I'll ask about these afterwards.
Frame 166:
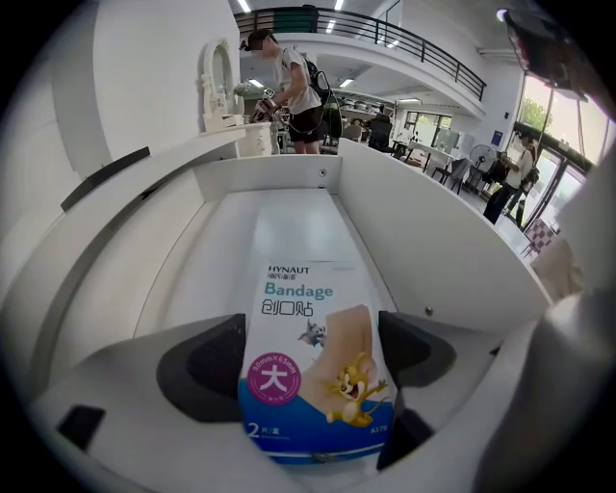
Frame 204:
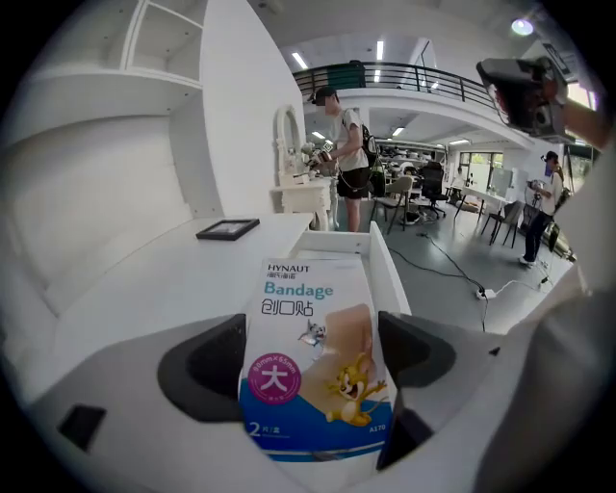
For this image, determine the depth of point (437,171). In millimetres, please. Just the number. 2225
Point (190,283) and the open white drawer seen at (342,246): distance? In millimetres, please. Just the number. 391
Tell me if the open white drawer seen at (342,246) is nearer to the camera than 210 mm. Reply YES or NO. NO
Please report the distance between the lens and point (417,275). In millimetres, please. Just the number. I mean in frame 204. 1211
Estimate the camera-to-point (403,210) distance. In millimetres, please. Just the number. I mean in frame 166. 115
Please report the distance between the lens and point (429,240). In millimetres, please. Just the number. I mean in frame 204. 1721
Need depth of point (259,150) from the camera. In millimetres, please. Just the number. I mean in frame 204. 1006
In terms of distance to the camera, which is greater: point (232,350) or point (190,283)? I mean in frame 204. point (190,283)
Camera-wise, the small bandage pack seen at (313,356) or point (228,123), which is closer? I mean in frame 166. small bandage pack seen at (313,356)
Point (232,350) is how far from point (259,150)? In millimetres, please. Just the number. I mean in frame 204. 1295
